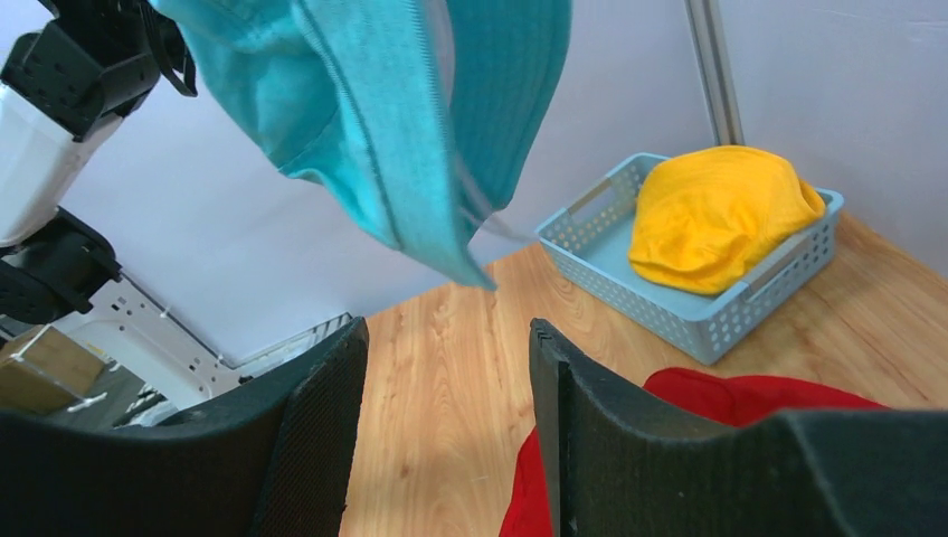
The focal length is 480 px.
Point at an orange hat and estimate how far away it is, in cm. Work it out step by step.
Location: (726, 198)
Edges: (635, 270), (782, 159)
Apparent span = √((782 - 635)² + (270 - 159)²) = 184 px
Real span ≈ 21.0 cm
Distance = focal length × real span / apparent span = 480 × 21.0 / 184 = 54.8 cm
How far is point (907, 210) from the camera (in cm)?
45.5
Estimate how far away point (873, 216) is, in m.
0.51
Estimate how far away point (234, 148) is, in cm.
73.6
